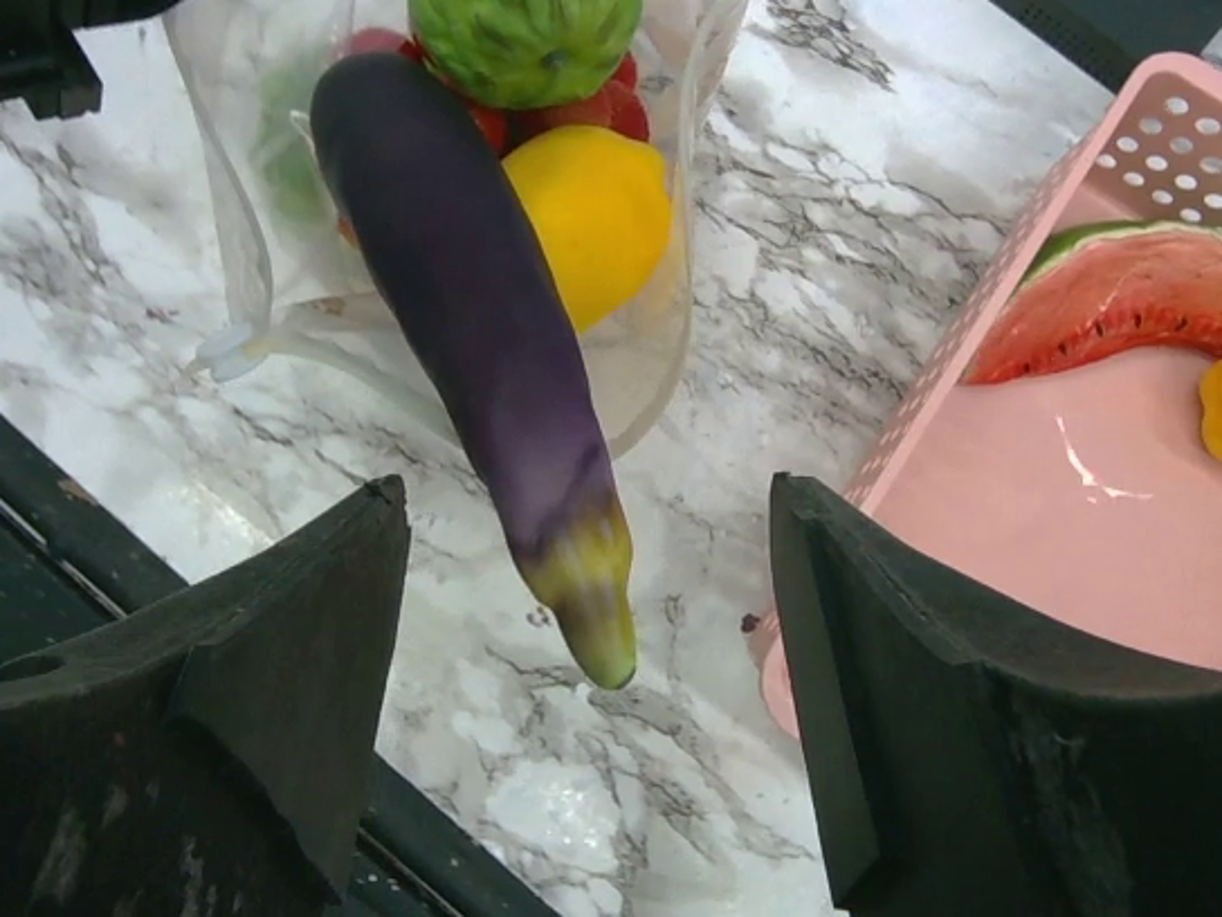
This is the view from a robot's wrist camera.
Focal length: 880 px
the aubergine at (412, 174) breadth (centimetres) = 4.0
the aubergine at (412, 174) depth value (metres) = 0.246
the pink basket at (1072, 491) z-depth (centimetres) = 38.5
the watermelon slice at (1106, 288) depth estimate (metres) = 0.375
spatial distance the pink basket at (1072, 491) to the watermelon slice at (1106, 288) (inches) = 3.5
